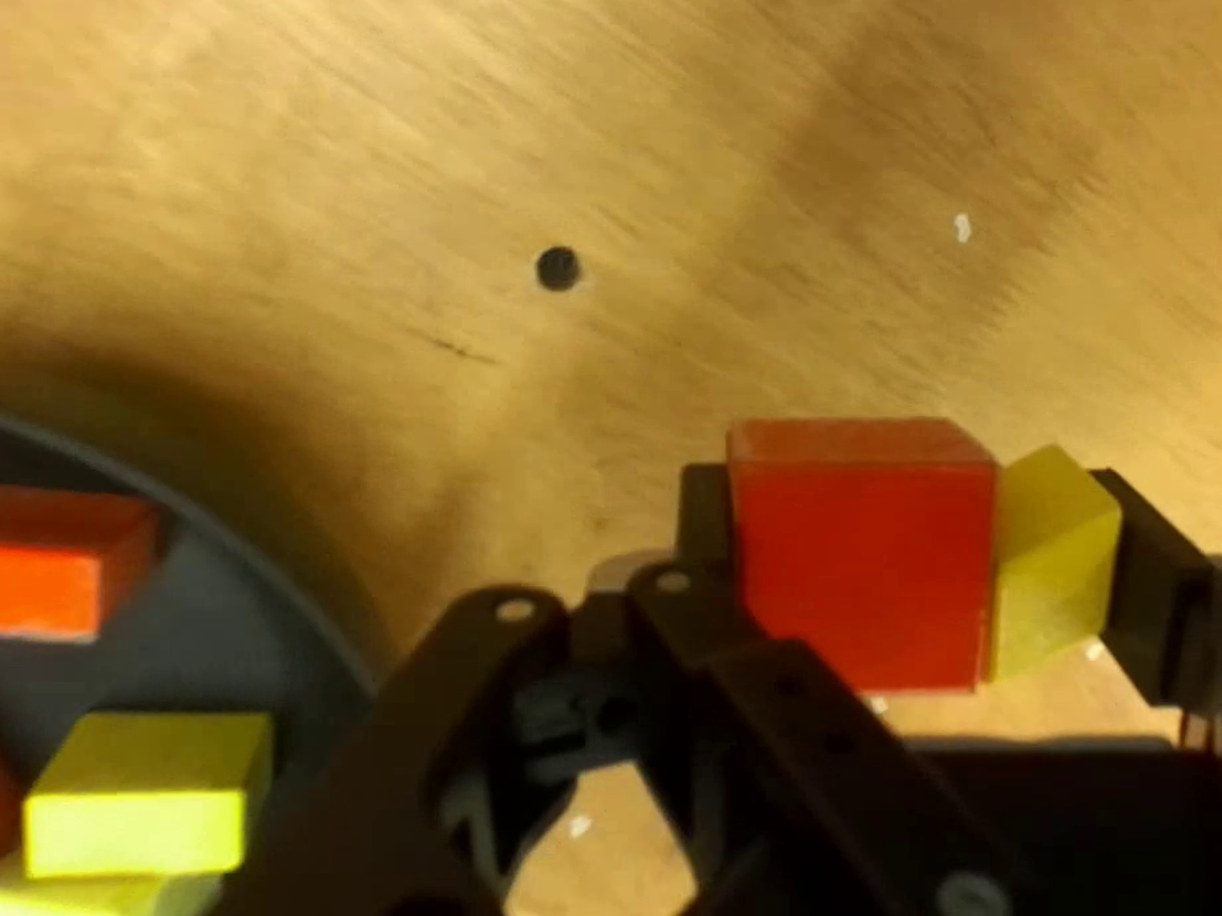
**Would the orange-red block seen at <27, 559> be in the half of this photo touching the neighbouring image if the neighbour went on the right?**
No

**Suppose the image is mirrored so that its left and right trade places. Is the yellow block seen at <1056, 521> then on the left or right side?**
Left

**Seen from the camera, does reaching the red block seen at <860, 492> from its right put the hand between the yellow block seen at <1056, 521> and the red block seen at <860, 492>?**
Yes

**If the orange-red block seen at <27, 559> were mistakenly moved to exactly where the red block seen at <860, 492> is, would it shift to the right or left?**
Right

